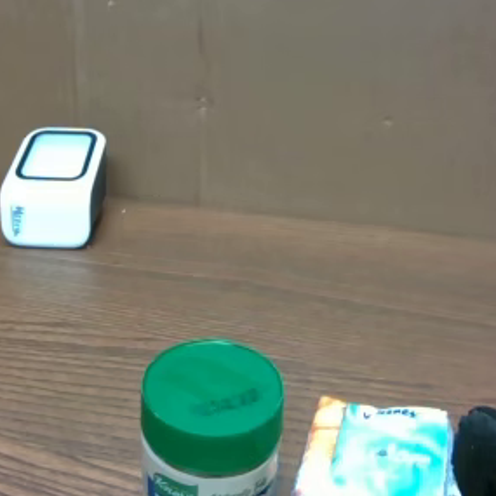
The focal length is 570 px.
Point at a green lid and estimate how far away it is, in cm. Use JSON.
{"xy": [214, 394], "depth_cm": 25.4}
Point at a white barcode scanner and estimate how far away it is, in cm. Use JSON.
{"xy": [51, 190], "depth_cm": 53.8}
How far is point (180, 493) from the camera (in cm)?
24.9
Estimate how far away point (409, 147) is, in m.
0.565
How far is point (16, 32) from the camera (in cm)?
63.8
